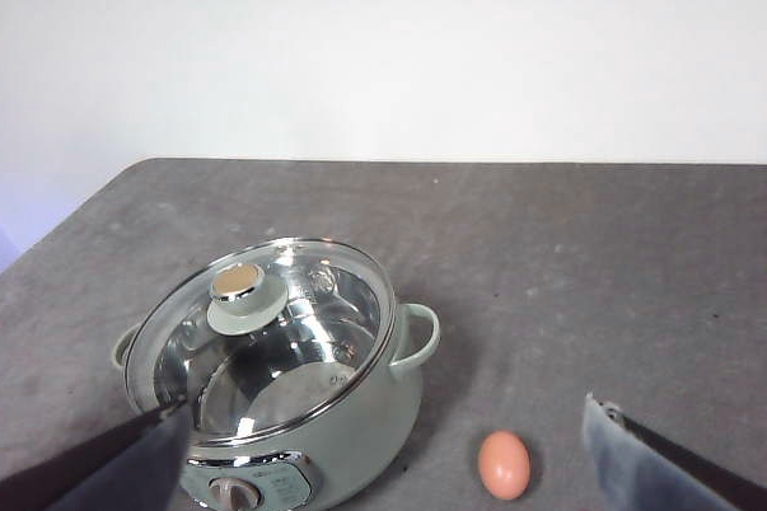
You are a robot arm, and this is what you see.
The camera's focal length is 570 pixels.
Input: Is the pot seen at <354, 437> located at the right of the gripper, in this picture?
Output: nope
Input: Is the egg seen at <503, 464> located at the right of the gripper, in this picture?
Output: yep
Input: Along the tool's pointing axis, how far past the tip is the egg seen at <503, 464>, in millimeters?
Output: About 273 mm along the axis.
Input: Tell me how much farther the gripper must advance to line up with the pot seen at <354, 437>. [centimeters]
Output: Something like 26.5 cm.
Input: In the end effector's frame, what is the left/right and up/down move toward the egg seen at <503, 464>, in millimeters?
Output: Shift 84 mm right and 220 mm down.
